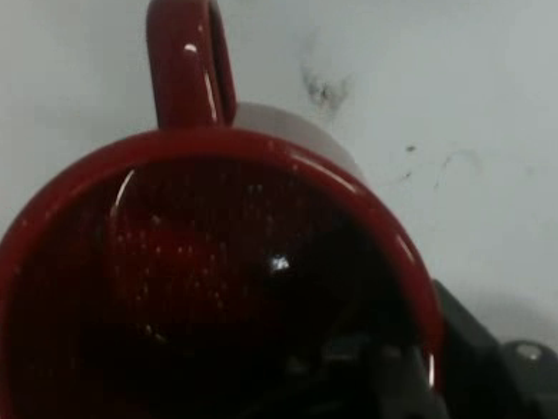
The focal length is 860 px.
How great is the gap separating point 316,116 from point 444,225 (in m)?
0.06

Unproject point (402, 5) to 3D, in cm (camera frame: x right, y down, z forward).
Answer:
(4.6, -7.6, 32.0)

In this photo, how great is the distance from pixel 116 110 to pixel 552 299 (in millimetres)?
181

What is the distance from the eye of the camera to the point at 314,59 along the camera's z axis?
0.33m

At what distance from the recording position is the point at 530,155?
12.52 inches

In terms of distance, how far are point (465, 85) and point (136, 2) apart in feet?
0.43

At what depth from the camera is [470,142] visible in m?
0.32

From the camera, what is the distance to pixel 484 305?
327mm

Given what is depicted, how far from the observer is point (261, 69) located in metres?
0.33

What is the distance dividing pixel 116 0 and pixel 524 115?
16.3 centimetres

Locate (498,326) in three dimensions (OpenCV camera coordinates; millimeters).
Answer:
(81, 43, 327)

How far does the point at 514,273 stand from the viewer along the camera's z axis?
32.4 cm

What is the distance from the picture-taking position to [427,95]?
322mm

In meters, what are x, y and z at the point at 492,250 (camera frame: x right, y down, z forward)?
(0.079, 0.015, 0.324)

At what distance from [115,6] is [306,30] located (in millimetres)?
77

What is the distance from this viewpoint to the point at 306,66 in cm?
32.8

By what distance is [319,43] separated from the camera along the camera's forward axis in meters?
0.33

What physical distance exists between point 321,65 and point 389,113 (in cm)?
3.2
